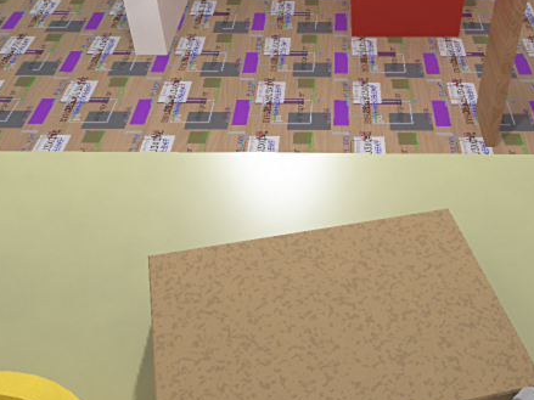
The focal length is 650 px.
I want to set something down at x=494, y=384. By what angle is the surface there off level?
0 deg.
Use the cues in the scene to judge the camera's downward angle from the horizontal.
40 deg.
